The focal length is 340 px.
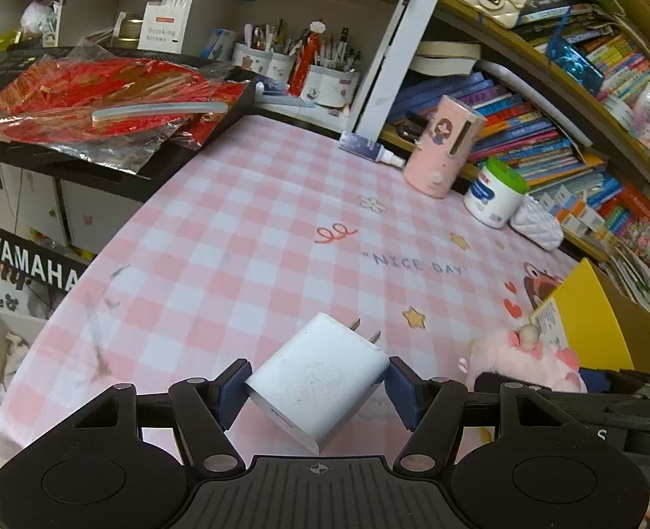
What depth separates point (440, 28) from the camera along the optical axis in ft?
1.730

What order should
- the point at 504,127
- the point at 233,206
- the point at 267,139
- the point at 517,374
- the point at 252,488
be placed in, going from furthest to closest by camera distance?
the point at 504,127 → the point at 267,139 → the point at 233,206 → the point at 517,374 → the point at 252,488

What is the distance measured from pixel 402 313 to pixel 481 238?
0.271 m

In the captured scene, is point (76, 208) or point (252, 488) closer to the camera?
point (252, 488)

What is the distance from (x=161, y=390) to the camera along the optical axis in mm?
195

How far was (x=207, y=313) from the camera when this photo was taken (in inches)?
9.89

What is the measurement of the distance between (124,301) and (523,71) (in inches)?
31.31

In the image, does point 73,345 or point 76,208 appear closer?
point 73,345

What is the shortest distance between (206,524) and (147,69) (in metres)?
0.617

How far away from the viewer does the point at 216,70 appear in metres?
0.459

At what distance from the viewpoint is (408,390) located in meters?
0.107

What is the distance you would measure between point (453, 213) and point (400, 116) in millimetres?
236

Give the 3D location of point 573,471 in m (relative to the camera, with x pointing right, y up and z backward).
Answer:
(0.051, -0.041, -0.045)

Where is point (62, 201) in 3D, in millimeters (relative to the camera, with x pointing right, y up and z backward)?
(-837, 215, -829)

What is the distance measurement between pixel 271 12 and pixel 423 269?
0.741 m

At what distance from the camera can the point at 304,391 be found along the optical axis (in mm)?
123

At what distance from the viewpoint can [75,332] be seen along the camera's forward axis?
196mm

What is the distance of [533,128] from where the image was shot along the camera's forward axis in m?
0.582

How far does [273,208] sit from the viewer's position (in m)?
0.378

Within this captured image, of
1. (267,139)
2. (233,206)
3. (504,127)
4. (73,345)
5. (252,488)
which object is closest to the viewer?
(252,488)

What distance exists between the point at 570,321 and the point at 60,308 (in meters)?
0.507

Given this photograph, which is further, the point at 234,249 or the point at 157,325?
the point at 234,249

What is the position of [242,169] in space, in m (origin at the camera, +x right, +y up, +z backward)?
(-0.107, 0.125, -0.419)
